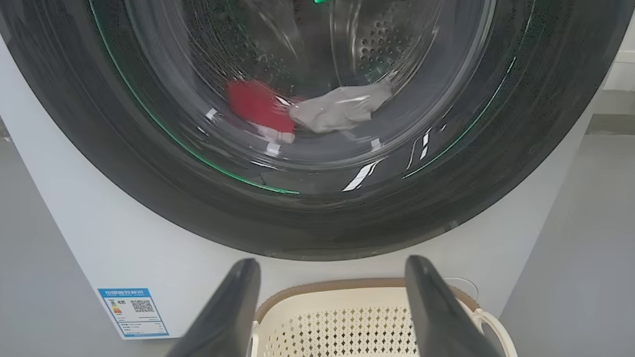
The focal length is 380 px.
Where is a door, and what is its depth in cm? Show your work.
Position in the image: (71, 93)
Edges: (39, 100), (590, 100)
Apparent size = 590 - 39 = 551 px
Actual size ~ 46.1 cm
Depth = focal length * actual size / apparent size = 380 * 46.1 / 551 = 31.8 cm
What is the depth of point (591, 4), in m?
0.274
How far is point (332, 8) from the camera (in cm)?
38.9
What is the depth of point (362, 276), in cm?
50.4
